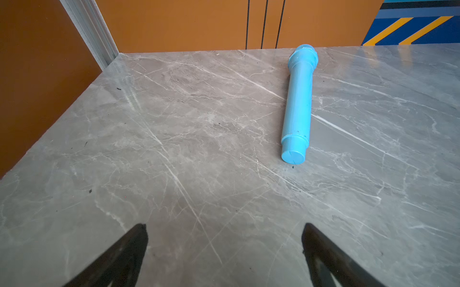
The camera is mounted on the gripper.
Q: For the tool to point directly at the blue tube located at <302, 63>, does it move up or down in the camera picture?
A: Up.
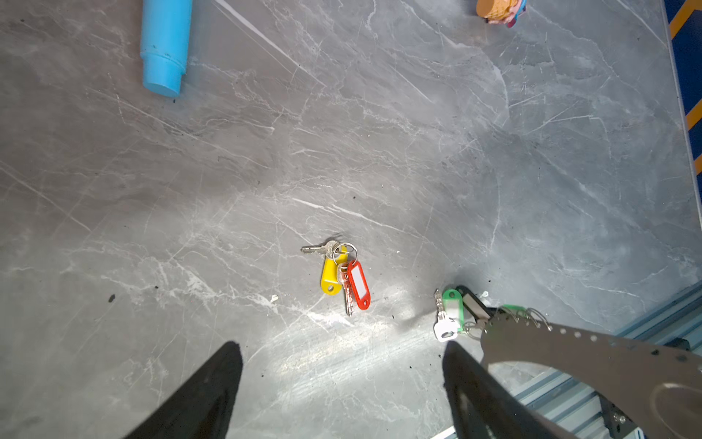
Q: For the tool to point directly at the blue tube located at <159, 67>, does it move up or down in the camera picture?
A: Up.
